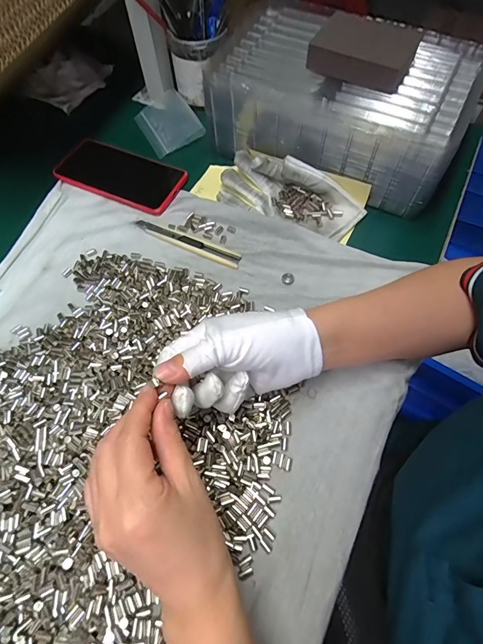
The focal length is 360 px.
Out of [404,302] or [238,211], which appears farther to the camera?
[238,211]

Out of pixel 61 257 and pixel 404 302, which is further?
pixel 61 257

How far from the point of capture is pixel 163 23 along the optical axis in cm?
43.3

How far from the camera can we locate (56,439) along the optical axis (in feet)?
1.01

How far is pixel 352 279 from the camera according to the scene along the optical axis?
38.5 cm

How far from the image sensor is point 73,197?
447 mm

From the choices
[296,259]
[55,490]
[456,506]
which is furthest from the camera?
[296,259]

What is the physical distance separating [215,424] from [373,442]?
5.40 inches

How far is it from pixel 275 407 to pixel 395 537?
129 millimetres

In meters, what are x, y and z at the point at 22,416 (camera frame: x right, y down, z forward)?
(-0.197, 0.085, 0.322)

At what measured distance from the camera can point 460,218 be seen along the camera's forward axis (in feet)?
3.50

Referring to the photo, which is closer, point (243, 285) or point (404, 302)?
point (404, 302)

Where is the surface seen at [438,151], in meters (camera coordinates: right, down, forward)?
(0.190, -0.165, 0.346)

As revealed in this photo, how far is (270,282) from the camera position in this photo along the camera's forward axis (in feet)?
1.28

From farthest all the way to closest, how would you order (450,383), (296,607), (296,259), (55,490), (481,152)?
(481,152)
(450,383)
(296,259)
(55,490)
(296,607)

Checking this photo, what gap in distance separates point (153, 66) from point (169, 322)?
0.36 m

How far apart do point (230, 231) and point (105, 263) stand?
0.481ft

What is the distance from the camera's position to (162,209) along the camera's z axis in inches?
17.25

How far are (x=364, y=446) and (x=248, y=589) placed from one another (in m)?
0.14

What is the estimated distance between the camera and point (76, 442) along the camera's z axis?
30.7 centimetres

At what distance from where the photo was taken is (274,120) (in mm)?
393

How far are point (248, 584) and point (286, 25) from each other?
22.45 inches

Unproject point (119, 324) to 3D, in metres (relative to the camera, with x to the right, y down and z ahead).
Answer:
(-0.121, 0.002, 0.356)
